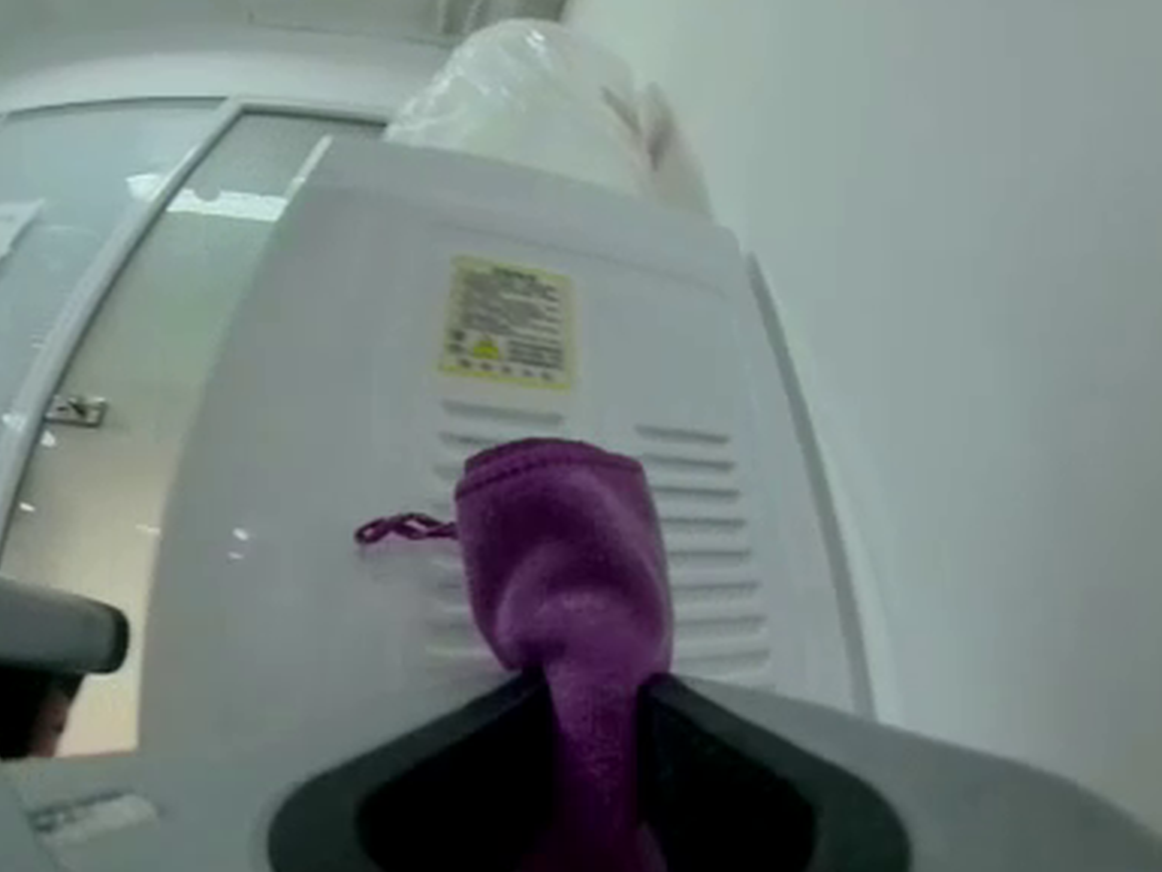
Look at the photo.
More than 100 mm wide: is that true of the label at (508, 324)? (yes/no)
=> No.
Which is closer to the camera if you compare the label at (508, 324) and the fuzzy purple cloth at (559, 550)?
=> The fuzzy purple cloth.
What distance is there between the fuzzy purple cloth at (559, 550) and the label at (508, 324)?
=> About 121 mm.
